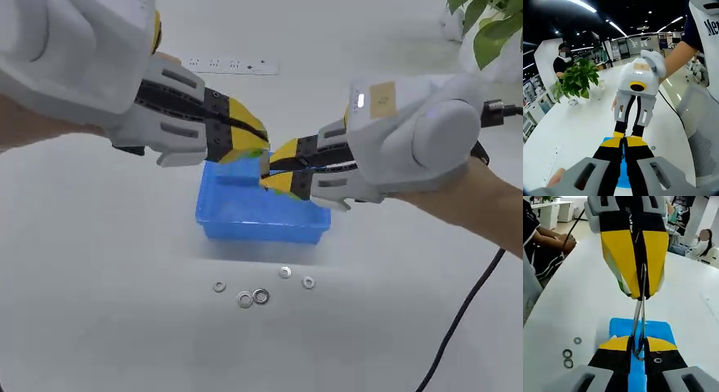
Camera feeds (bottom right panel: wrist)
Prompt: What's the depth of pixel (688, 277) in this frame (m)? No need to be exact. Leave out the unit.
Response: 0.57

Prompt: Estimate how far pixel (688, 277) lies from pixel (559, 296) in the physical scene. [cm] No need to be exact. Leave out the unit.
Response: 57

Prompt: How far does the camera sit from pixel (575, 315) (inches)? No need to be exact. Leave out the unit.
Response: 11

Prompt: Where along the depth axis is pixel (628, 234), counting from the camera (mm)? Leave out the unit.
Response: 80

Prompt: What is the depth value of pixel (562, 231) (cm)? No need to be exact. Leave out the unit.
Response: 277

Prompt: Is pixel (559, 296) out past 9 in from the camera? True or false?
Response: True.

